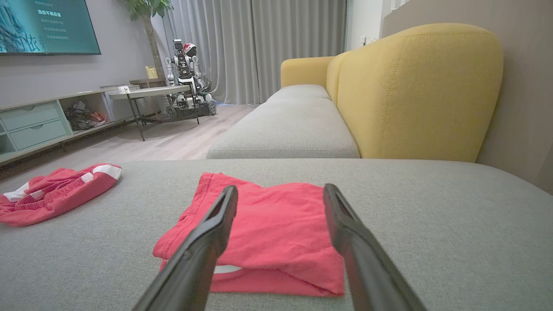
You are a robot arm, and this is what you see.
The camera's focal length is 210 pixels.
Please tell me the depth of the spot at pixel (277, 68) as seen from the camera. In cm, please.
369 cm
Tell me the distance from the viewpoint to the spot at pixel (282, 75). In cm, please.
292 cm
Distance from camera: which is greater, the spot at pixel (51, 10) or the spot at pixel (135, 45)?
the spot at pixel (135, 45)
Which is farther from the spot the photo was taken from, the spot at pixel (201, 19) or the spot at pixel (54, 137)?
the spot at pixel (201, 19)
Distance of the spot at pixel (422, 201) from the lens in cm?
34 cm
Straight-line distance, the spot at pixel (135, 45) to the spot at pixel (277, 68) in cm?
218 cm
